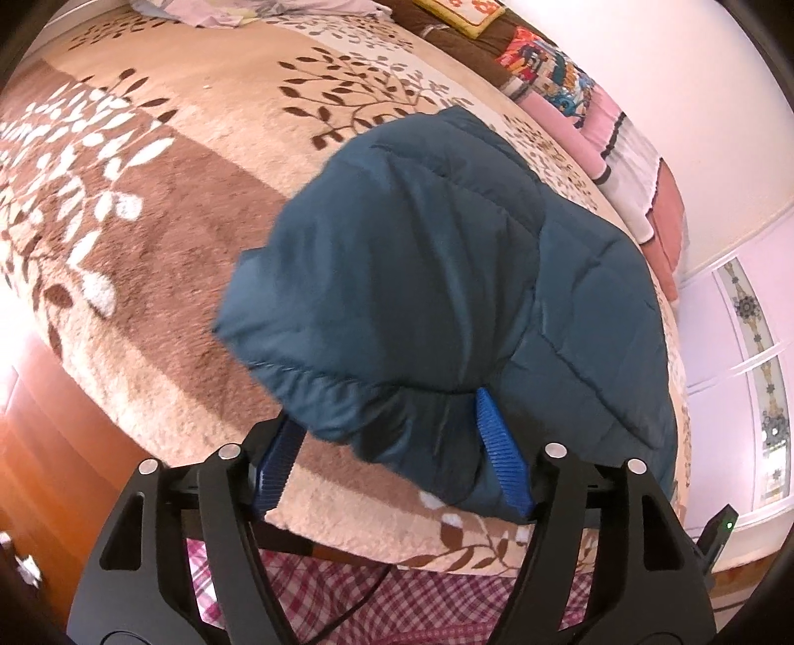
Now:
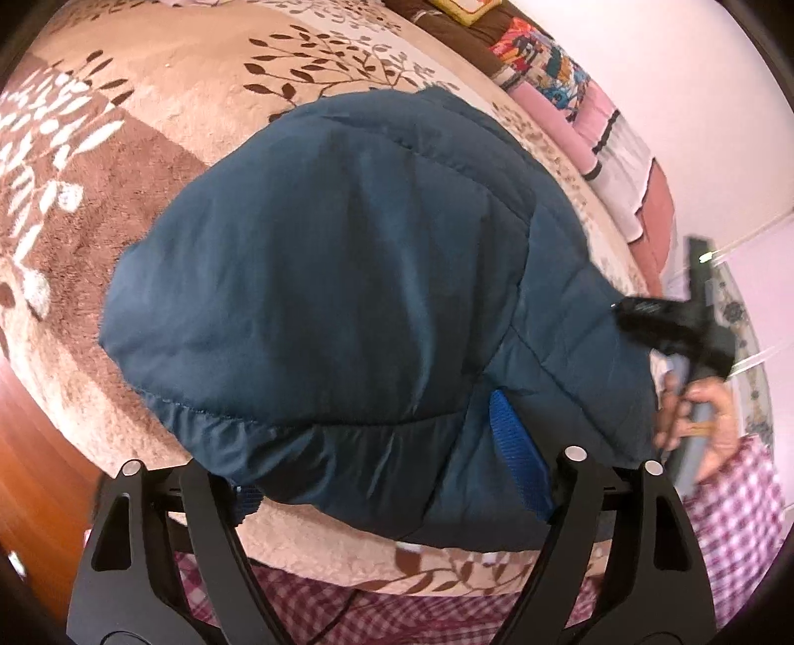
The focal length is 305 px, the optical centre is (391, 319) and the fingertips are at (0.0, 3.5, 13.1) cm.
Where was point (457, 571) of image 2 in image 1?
[494, 548]
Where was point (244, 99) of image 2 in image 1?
[286, 122]
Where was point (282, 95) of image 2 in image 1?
[318, 117]
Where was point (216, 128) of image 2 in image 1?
[265, 148]
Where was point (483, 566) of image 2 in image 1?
[517, 545]
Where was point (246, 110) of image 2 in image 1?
[290, 132]
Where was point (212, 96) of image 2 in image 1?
[256, 119]
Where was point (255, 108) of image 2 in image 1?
[297, 130]
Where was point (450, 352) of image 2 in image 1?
[483, 341]
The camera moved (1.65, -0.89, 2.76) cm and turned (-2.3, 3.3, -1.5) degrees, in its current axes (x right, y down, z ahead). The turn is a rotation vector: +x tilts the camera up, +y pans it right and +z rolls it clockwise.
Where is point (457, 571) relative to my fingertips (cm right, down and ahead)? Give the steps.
Match in image 1: (494, 548)
Lens distortion: too large to triangulate
Depth by eye ≈ 15.4 cm
Right of the camera ≈ 4.6 cm
Down from the camera ≈ 17.5 cm
Offset = (right, down, depth) − fingertips = (4.6, 17.5, 15.4) − (0.0, 3.5, 13.1) = (4.6, 14.0, 2.3) cm
Would closing now pinch that exact spot? no
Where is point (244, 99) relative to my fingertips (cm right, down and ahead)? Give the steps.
Match in image 1: (286, 122)
Lens distortion: too large to triangulate
Depth by eye ≈ 16.7 cm
Right of the camera ≈ -11.3 cm
Down from the camera ≈ -16.9 cm
Offset = (right, down, depth) − fingertips = (-11.3, -16.9, 16.7) − (0.0, 3.5, 13.1) = (-11.3, -20.4, 3.6) cm
Would closing now pinch that exact spot? no
